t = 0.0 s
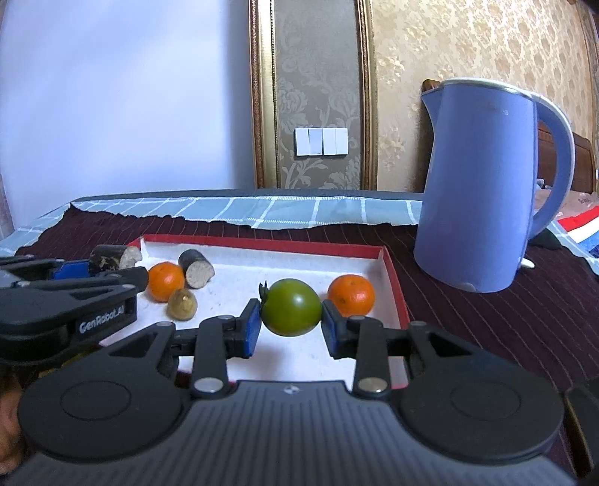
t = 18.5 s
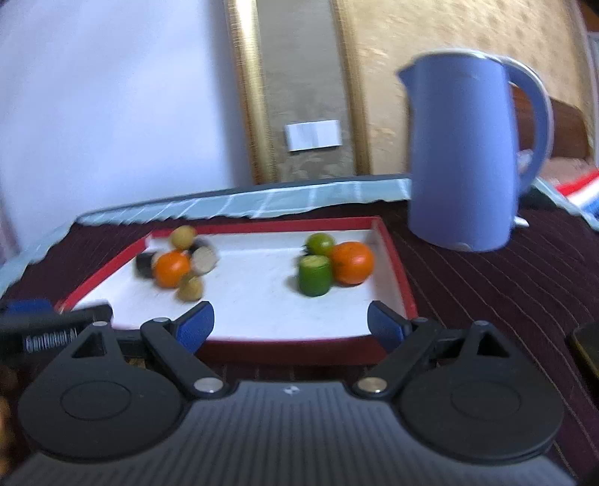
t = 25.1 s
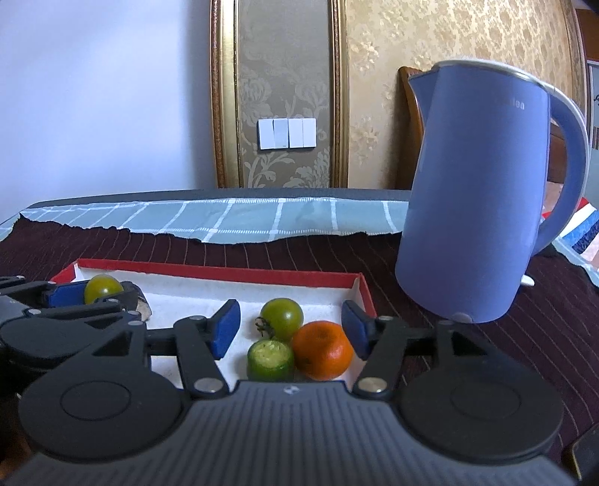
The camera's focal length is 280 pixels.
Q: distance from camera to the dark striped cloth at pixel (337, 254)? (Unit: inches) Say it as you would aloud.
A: thirteen inches
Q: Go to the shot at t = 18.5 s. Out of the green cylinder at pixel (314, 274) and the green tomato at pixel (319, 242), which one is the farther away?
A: the green tomato
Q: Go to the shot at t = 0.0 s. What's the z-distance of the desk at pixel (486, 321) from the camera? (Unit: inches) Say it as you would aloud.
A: eight inches
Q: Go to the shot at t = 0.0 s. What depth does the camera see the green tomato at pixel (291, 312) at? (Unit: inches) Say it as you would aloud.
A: five inches
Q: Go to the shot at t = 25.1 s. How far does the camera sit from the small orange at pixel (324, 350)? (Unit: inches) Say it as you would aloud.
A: seven inches
